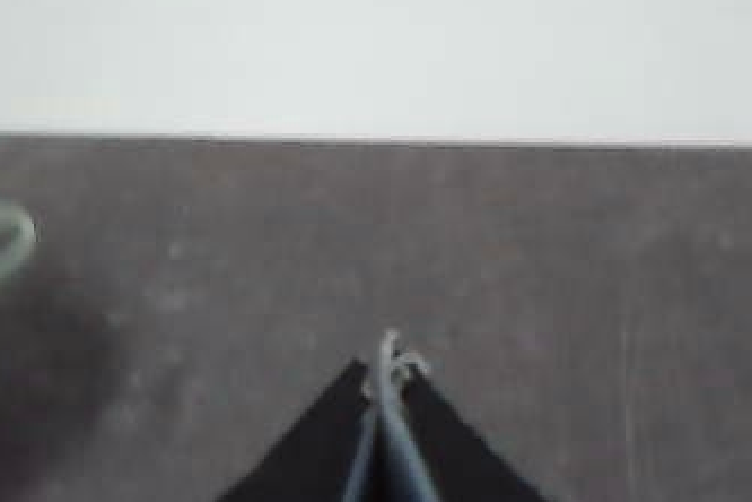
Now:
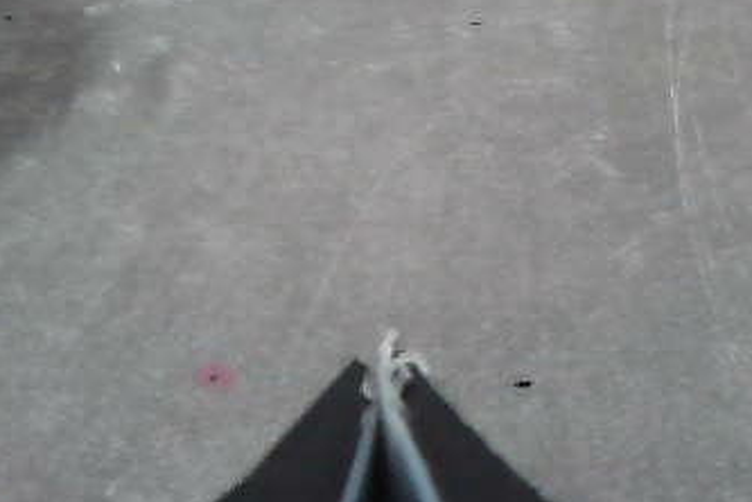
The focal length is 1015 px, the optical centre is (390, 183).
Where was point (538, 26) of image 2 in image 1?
[508, 335]
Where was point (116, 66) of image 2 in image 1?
[135, 380]
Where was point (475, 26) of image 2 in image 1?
[453, 336]
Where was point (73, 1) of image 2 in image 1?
[98, 308]
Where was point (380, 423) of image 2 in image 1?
on the gripper
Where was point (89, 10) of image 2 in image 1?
[111, 318]
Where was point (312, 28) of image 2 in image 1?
[309, 338]
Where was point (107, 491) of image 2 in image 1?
out of view
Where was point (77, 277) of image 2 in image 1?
out of view
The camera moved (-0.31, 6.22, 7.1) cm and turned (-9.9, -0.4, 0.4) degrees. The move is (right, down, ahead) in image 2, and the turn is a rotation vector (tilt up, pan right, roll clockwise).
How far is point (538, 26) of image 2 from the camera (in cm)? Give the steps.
Same point in image 1: (508, 335)
Lens distortion: small
Corrected for the turn = (508, 335) rotated by (9.9, 0.4, -0.4) degrees = (514, 158)
Parallax in y = 158 - 26 = 132 px
Pixels from centre = 158 - 183 = -25 px
Depth = (focal length * move down - pixels from centre * move ahead) / parallax = (1015 * 6.22 - (-25) * 7.1) / 132 = (6313.3 - (-177.5)) / 132 = 6490.8 / 132 = 49.2 cm
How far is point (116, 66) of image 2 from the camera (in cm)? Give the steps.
Same point in image 1: (135, 380)
Lens distortion: small
Corrected for the turn = (135, 380) rotated by (9.9, 0.4, -0.4) degrees = (148, 204)
Parallax in y = 204 - 66 = 138 px
Pixels from centre = 204 - 183 = 21 px
Depth = (focal length * move down - pixels from centre * move ahead) / parallax = (1015 * 6.22 - 21 * 7.1) / 138 = (6313.3 - 149.1) / 138 = 6164.2 / 138 = 44.7 cm
